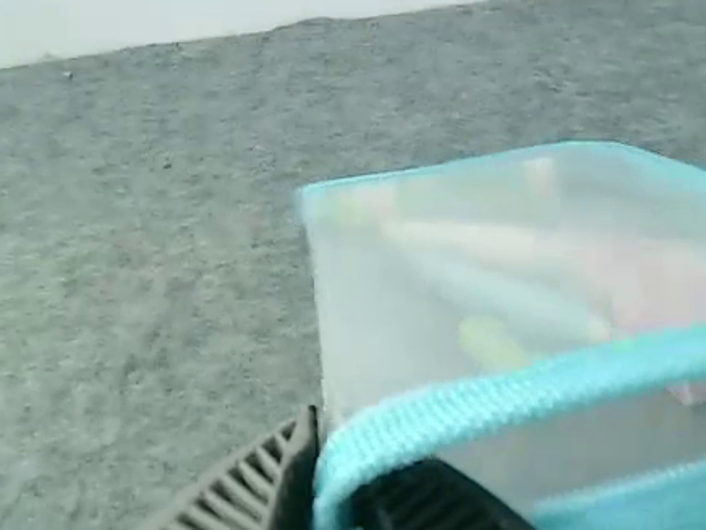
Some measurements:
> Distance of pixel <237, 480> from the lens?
0.108 m or so.
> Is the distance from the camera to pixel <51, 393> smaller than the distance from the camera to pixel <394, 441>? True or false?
false
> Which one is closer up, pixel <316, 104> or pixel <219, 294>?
Pixel <219, 294>, by the look of it.
